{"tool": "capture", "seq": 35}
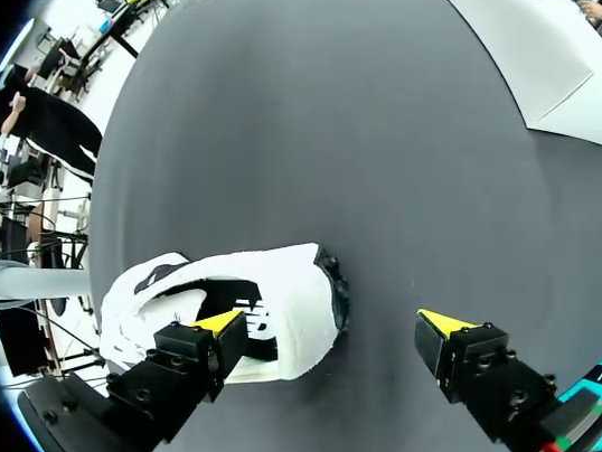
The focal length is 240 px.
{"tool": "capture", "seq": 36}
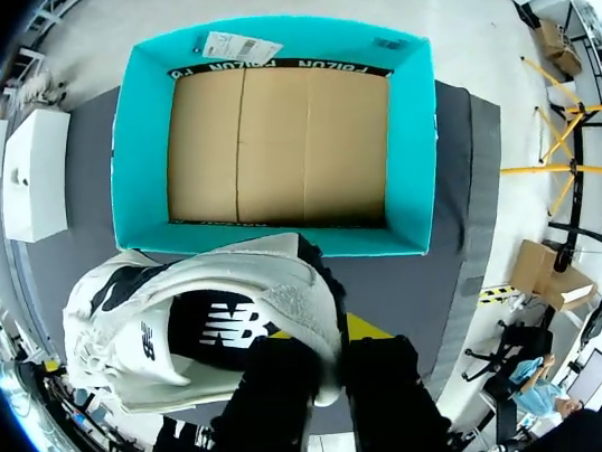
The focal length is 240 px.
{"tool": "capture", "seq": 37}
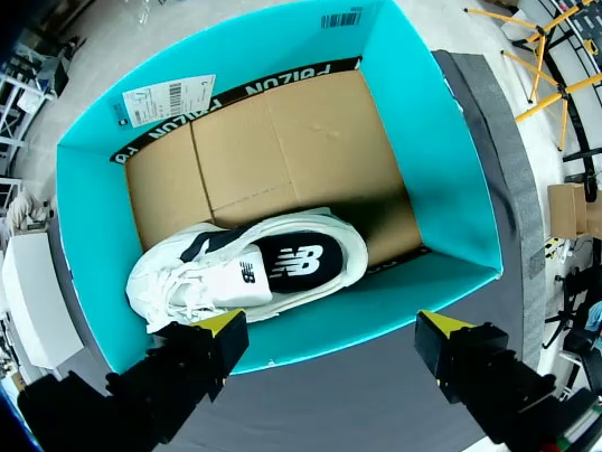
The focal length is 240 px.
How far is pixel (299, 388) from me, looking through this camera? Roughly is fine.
roughly 31 cm
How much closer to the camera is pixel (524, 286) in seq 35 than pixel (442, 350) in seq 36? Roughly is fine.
32 cm
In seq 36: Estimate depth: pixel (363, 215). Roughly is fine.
roughly 39 cm
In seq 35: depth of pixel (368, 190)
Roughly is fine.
roughly 20 cm
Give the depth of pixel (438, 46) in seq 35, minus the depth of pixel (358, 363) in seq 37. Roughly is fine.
-10 cm
